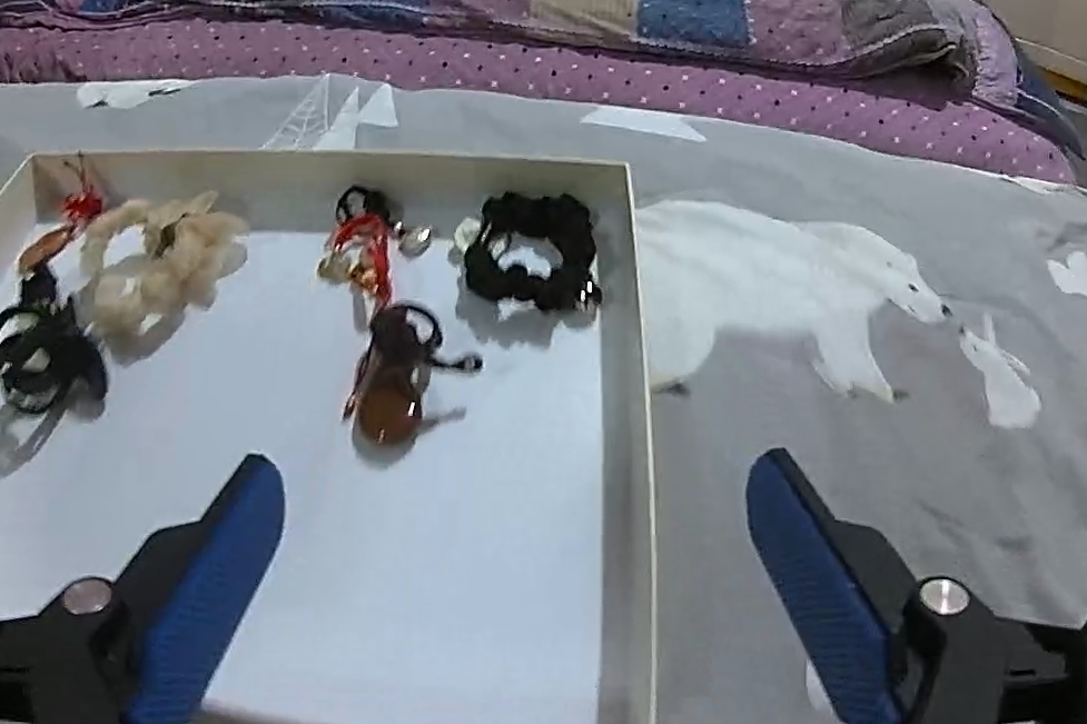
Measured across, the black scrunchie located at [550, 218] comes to 2.2 in.
